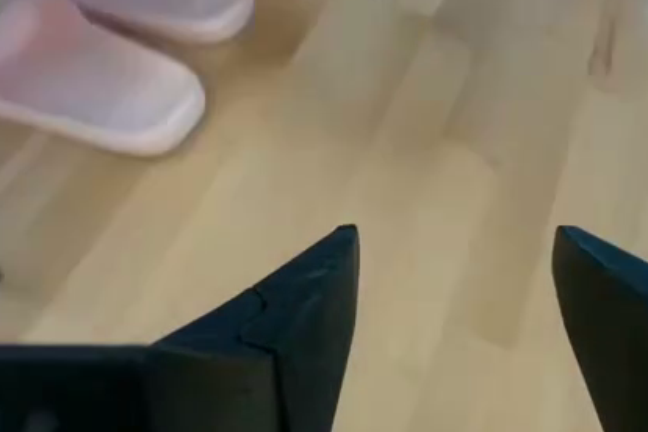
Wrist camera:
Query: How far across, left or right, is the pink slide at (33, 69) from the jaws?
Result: left 292 mm
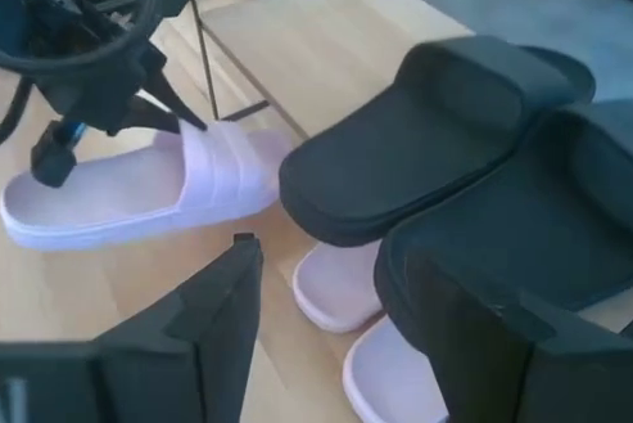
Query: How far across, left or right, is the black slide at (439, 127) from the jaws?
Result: right 79 mm
